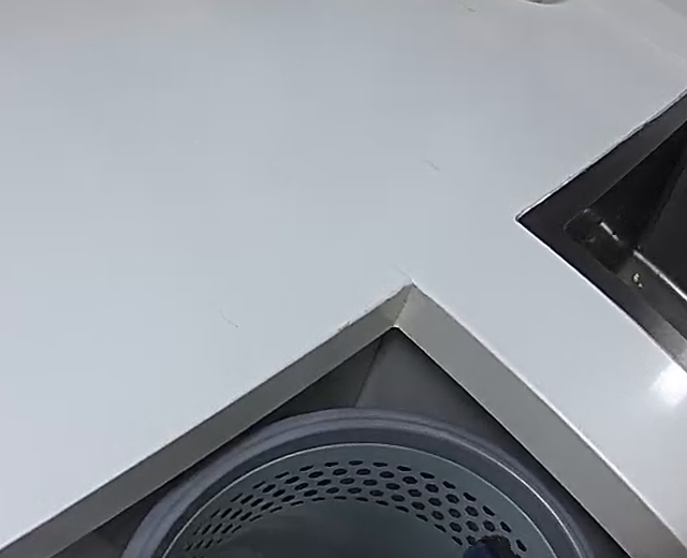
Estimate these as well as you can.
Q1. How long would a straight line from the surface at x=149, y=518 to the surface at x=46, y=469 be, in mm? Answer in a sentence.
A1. The straight-line distance between the surface at x=149, y=518 and the surface at x=46, y=469 is 78 mm.

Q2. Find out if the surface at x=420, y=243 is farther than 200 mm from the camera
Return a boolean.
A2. true

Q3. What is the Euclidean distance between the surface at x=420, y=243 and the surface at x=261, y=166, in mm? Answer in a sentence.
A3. Measured point to point, the surface at x=420, y=243 and the surface at x=261, y=166 are 100 mm apart.

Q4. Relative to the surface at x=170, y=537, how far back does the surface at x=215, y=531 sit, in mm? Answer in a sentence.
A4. Taking the surface at x=170, y=537 as the reference, the surface at x=215, y=531 is farther away by 59 mm.

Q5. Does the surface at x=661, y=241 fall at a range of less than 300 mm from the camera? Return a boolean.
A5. false

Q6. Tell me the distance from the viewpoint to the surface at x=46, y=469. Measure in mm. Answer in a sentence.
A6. Seen from the camera, the surface at x=46, y=469 lies at a depth of 226 mm.

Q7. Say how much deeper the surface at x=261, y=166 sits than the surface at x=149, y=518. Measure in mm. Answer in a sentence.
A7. Subtracting the depth of the surface at x=149, y=518 from that of the surface at x=261, y=166 gives 85 mm.

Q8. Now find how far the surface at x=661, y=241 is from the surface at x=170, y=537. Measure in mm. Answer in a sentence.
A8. Between the surface at x=170, y=537 and the surface at x=661, y=241, the distance is 627 mm.

